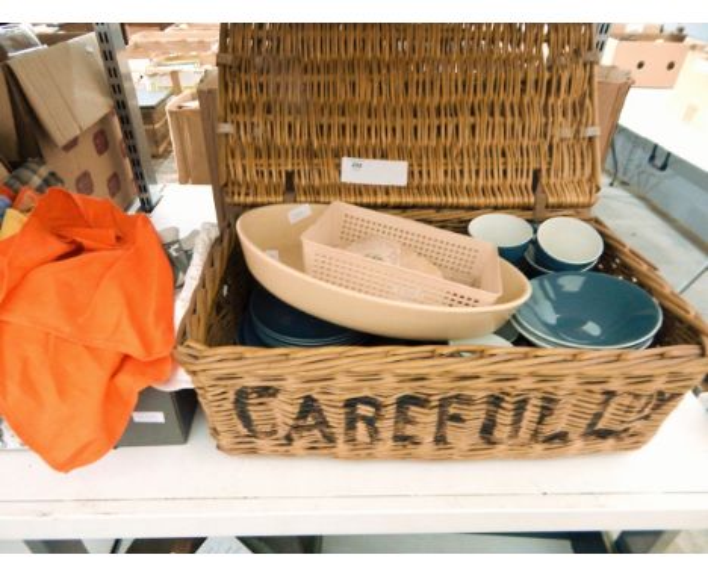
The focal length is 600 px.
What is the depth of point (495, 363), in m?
0.592
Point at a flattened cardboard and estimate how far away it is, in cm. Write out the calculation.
Pixel: (64, 87)
Endpoints: (52, 46), (79, 133)
Span in pixels = √((79 - 52)² + (133 - 46)²) = 91 px
Physical span ≈ 16.2 cm
Depth = focal length · physical span / span in pixels = 600 · 16.2 / 91 = 106.8 cm
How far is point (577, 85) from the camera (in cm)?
84.2
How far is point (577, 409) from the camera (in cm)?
63.0
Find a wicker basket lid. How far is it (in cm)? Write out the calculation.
Pixel: (409, 112)
Endpoints: (221, 109), (593, 115)
Span in pixels = √((593 - 221)² + (115 - 109)²) = 372 px
Physical span ≈ 52.2 cm
Depth = focal length · physical span / span in pixels = 600 · 52.2 / 372 = 84.2 cm
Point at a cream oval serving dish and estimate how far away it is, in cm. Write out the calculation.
Pixel: (348, 304)
Endpoints: (242, 247), (496, 329)
Span in pixels = √((496 - 242)² + (329 - 247)²) = 267 px
Physical span ≈ 29.4 cm
Depth = focal length · physical span / span in pixels = 600 · 29.4 / 267 = 66.1 cm
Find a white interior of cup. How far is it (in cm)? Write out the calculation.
Pixel: (569, 239)
Endpoints: (539, 230), (601, 250)
Span in pixels = √((601 - 539)² + (250 - 230)²) = 65 px
Physical span ≈ 9.1 cm
Depth = focal length · physical span / span in pixels = 600 · 9.1 / 65 = 84.0 cm
